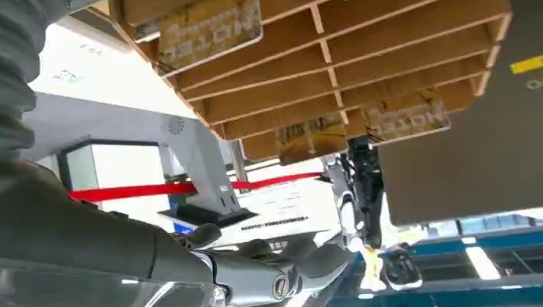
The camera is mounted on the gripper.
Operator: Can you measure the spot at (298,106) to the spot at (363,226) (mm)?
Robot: Best guess: 2009 millimetres.
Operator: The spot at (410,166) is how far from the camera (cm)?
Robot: Around 34.6 centimetres.
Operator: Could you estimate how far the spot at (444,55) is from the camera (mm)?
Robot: Depth: 219 millimetres.
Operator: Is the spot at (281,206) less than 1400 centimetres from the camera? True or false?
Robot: True
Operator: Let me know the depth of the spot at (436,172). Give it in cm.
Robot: Roughly 33.5 centimetres.
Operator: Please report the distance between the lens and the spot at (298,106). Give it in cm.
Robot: Looks like 26.7 centimetres.
